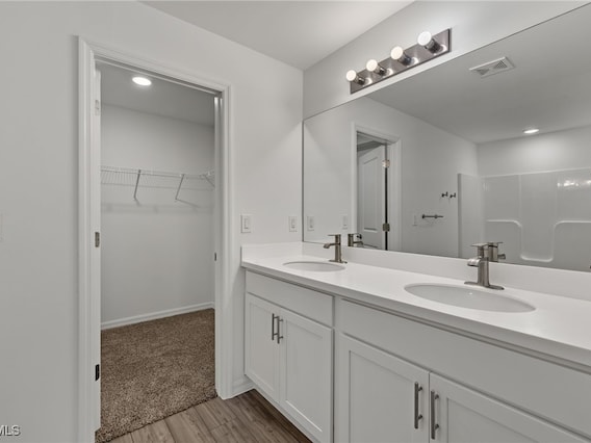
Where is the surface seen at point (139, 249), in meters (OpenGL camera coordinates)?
(-1.74, -0.31, -3.02)

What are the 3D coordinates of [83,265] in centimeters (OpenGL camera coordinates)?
(-103, -22, -130)

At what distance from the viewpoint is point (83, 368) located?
4.26 feet

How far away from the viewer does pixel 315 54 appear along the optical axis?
2040 mm

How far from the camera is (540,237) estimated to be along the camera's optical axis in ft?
3.90

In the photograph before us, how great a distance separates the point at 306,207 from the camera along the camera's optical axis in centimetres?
223

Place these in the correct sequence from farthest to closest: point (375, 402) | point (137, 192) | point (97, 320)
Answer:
point (137, 192) > point (97, 320) > point (375, 402)

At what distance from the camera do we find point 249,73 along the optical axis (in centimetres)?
195

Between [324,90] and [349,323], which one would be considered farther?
[324,90]

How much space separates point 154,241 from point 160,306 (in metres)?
0.76

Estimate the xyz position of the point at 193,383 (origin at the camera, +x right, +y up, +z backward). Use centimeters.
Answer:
(-72, -113, -192)

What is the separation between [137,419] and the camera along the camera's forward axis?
1553 mm

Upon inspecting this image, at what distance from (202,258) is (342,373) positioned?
2.68m

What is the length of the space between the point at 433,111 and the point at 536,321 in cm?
114

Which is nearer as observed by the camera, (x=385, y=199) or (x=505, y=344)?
(x=505, y=344)

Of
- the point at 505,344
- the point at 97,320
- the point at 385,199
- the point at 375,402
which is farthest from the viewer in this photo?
the point at 385,199

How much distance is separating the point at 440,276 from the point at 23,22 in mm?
2295

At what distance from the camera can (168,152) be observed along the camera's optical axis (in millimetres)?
3208

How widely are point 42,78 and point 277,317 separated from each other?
5.38ft

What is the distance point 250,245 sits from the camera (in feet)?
6.34

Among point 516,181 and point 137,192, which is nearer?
point 516,181

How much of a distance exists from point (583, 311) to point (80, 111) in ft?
7.08

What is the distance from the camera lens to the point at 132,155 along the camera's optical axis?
2965mm
